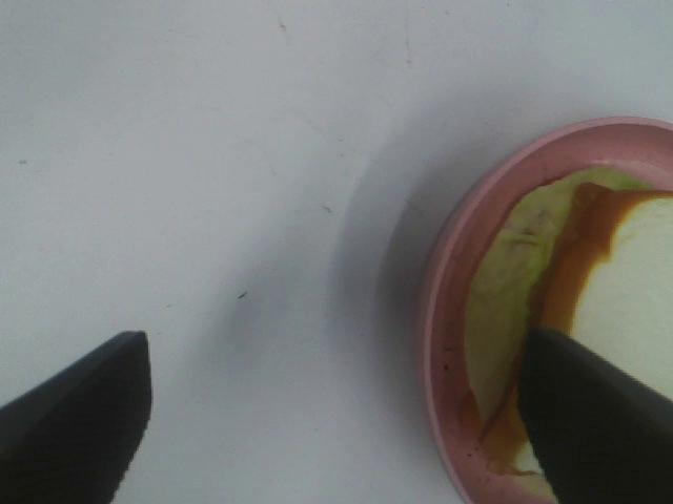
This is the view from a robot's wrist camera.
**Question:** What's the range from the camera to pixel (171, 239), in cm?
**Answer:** 22.5 centimeters.

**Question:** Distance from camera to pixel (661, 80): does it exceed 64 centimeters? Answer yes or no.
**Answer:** No.

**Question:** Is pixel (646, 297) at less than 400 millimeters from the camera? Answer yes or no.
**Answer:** Yes.

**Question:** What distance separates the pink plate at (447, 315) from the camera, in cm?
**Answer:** 24.5 centimeters.

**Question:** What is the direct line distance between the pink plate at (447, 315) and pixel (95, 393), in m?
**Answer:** 0.179 meters.

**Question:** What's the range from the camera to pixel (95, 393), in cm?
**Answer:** 9.3 centimeters.

